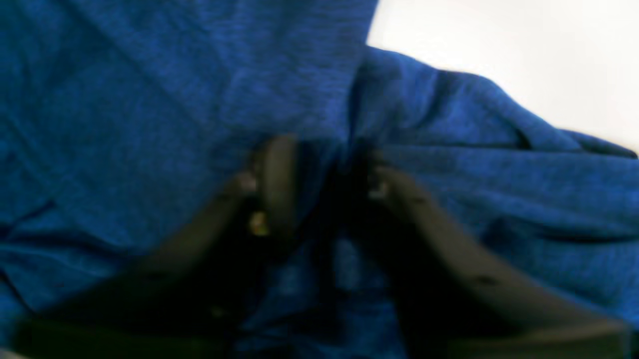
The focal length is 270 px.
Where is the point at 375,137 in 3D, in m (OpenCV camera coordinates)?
(0.023, -0.017, 0.112)

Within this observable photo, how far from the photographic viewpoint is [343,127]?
11.2cm

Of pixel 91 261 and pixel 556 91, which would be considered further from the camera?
pixel 91 261

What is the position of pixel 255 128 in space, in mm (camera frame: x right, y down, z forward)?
(-28, -22, 119)

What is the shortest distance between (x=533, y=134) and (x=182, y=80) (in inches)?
5.71

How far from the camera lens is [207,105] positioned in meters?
0.122

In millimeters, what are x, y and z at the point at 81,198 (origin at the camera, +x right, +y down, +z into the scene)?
(-125, 10, 142)

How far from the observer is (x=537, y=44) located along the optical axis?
104mm

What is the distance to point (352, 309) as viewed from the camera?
11.9 cm

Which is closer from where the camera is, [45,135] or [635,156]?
[635,156]

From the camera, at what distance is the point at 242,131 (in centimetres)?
12.0

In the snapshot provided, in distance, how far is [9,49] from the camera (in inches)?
5.52

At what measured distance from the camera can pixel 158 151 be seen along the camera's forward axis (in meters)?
0.131

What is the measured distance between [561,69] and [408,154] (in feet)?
0.212

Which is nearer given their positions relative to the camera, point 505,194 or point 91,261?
point 505,194

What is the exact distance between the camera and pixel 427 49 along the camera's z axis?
0.362ft

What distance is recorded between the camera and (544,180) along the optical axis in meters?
0.102

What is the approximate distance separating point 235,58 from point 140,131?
60mm

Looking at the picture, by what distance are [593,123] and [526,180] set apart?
0.107 ft

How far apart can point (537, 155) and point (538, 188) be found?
13mm
